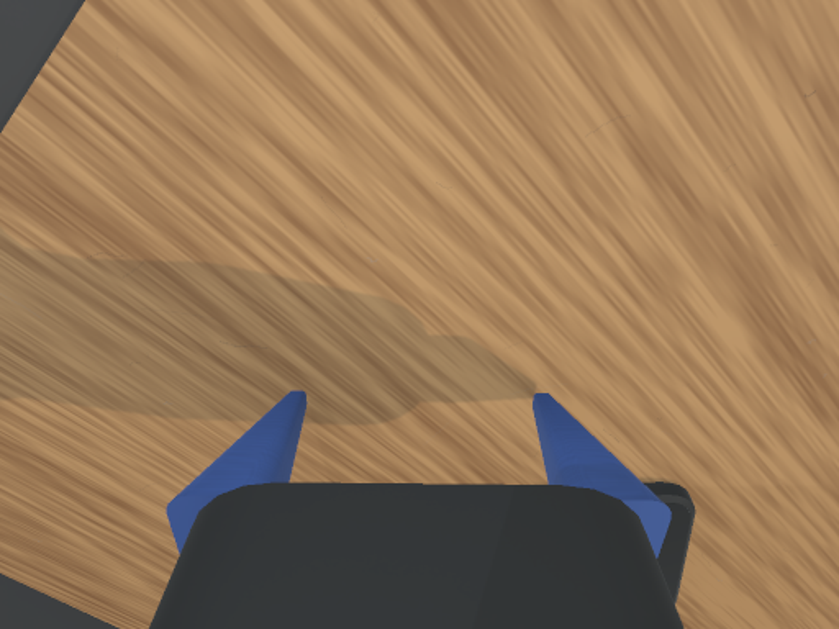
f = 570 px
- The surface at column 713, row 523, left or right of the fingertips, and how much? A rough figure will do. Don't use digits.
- one hundred four millimetres right
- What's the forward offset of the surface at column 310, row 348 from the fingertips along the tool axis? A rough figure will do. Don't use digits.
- five millimetres
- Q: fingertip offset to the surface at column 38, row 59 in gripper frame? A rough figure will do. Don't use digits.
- eighty-four millimetres left, ninety-one millimetres up, six millimetres forward
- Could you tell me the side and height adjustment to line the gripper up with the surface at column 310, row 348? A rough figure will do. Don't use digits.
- thirty-two millimetres left, fourteen millimetres up
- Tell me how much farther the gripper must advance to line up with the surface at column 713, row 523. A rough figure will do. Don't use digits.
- five millimetres
